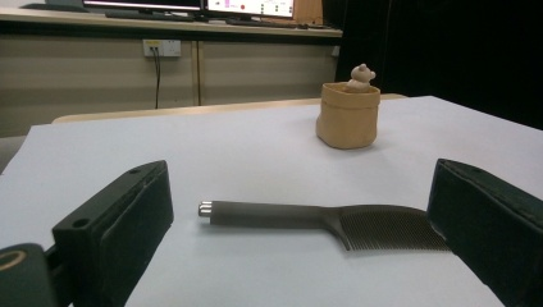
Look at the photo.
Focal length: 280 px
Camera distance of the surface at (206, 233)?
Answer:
218 millimeters.
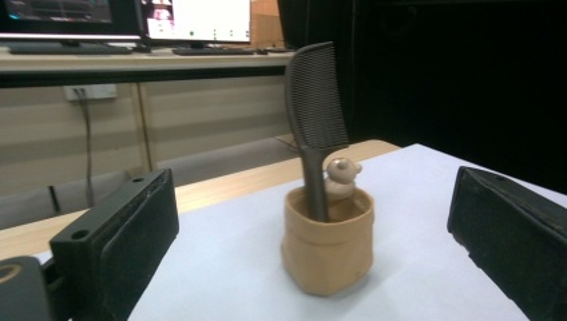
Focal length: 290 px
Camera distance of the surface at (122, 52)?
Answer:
1315 millimeters.
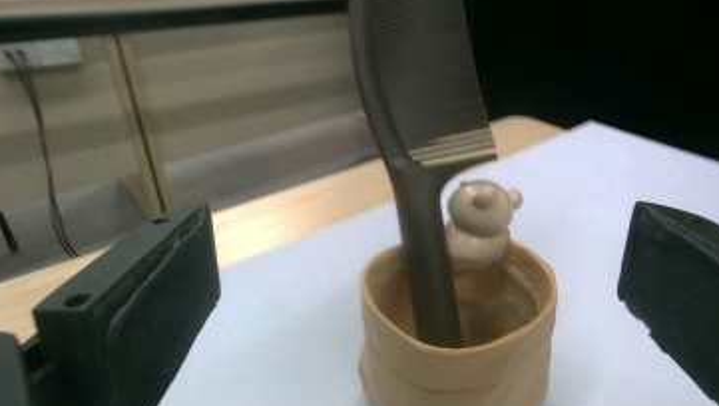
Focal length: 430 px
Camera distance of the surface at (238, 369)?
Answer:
221 millimeters.
